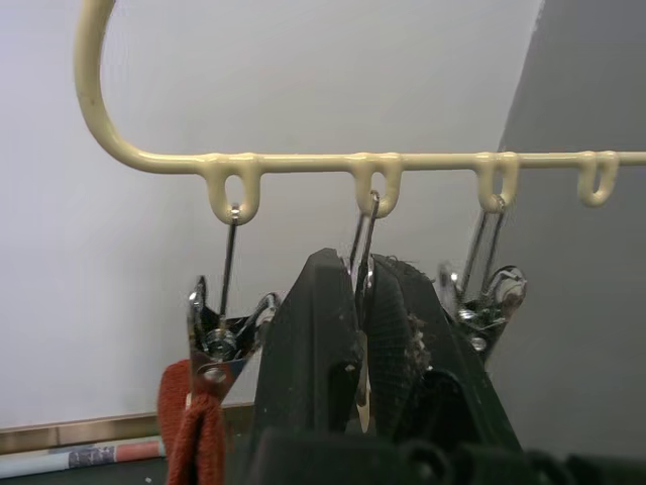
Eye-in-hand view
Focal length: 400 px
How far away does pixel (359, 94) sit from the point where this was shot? Approximately 60cm.
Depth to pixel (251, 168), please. The camera is 15cm from pixel (251, 168).
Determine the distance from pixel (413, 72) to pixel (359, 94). Just about 9cm.
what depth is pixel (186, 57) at Close to 53cm.
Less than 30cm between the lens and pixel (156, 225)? No
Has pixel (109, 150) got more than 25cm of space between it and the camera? No
